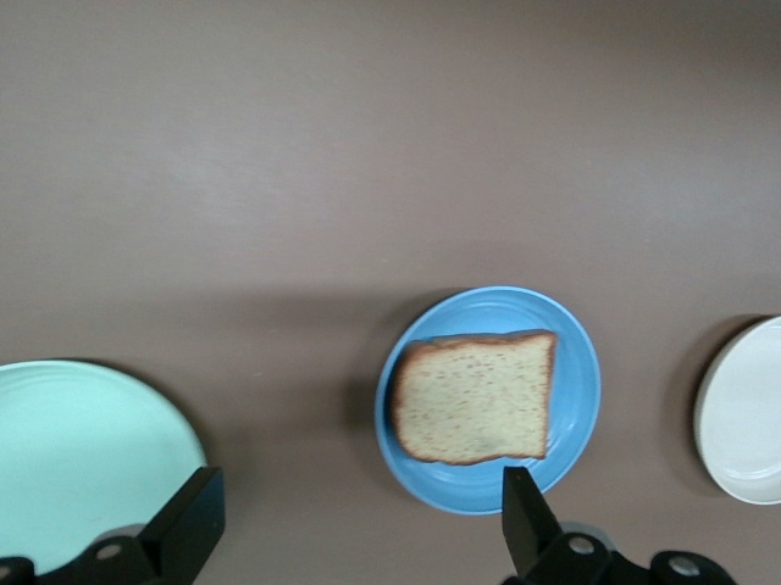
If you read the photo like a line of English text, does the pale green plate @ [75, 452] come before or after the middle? before
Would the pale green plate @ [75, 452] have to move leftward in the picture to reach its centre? no
